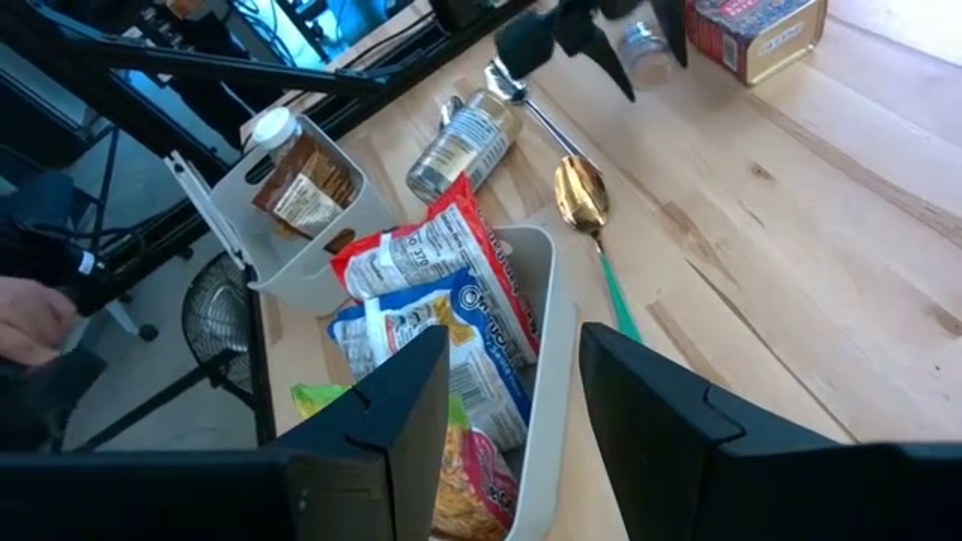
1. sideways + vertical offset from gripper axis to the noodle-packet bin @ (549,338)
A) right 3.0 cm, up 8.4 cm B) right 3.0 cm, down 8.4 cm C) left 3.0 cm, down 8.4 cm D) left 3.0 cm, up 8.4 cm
B
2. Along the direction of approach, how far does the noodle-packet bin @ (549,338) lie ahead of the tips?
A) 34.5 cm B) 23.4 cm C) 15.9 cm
C
